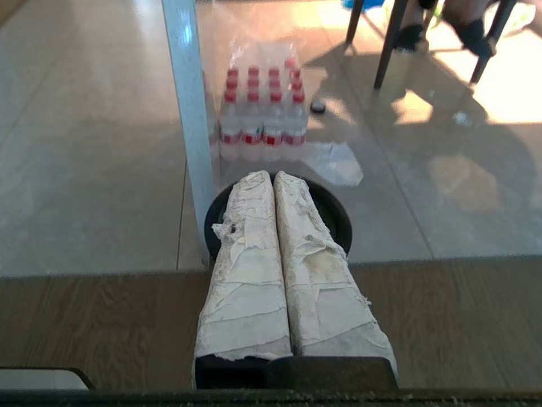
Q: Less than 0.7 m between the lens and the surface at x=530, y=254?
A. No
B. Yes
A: A. No
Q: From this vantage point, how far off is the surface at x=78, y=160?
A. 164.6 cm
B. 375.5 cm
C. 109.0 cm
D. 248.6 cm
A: C. 109.0 cm
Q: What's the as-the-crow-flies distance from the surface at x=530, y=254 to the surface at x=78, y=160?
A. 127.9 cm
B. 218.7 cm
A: A. 127.9 cm
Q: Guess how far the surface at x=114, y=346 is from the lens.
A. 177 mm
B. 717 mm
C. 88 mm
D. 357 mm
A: B. 717 mm
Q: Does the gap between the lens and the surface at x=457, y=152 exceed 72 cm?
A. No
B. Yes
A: B. Yes
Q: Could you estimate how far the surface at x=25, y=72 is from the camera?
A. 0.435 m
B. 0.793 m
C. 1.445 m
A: C. 1.445 m
